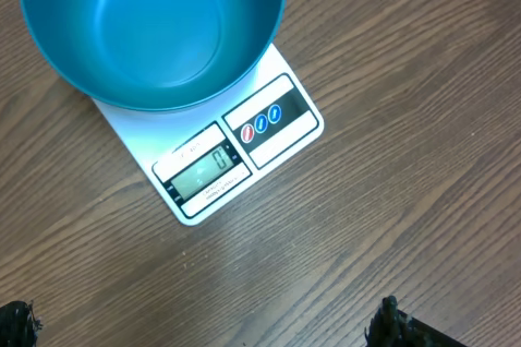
Can you confirm the jaws are lined up with the blue bowl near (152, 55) to within 0.03 meters? Format: JSON Answer: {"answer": false}
Can you confirm the jaws are lined up with the white scale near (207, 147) to within 0.04 meters? Format: JSON Answer: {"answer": true}
how much further does the gripper need to advance to be level with the blue bowl
Answer in meters. Format: JSON Answer: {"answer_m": 0.242}
